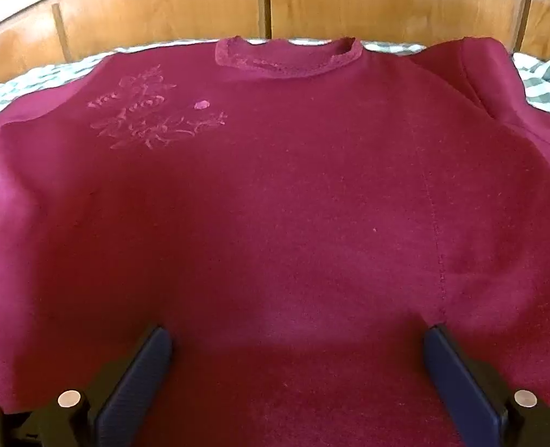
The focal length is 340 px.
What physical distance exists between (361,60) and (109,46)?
0.479m

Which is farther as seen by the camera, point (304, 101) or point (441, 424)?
point (304, 101)

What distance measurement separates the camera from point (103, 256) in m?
0.137

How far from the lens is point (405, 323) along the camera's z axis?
10.8 cm

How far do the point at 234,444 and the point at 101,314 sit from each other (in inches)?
2.88

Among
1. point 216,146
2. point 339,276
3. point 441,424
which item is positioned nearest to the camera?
point 441,424

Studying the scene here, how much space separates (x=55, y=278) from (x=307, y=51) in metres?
0.291

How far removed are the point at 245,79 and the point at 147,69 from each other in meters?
0.111

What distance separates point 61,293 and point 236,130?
0.436 feet

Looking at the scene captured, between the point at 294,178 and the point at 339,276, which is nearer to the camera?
the point at 339,276

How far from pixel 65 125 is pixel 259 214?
20.1 centimetres

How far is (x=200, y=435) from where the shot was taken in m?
0.086

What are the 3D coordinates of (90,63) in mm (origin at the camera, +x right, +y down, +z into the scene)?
(-279, -242, 409)

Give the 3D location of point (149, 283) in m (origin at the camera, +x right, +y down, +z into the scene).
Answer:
(-0.050, 0.023, 0.127)

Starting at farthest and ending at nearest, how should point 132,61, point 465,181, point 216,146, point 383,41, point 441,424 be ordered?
point 383,41
point 132,61
point 216,146
point 465,181
point 441,424

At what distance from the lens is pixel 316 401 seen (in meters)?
0.091

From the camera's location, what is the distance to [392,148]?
174 millimetres

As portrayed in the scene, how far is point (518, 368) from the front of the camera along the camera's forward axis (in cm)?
8.7

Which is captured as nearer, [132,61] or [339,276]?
[339,276]

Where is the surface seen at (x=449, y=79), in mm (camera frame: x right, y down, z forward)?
(140, -121, 232)

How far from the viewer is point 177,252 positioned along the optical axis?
0.137 metres

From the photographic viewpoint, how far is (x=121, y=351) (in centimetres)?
10.7

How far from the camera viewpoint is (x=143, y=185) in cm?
17.1
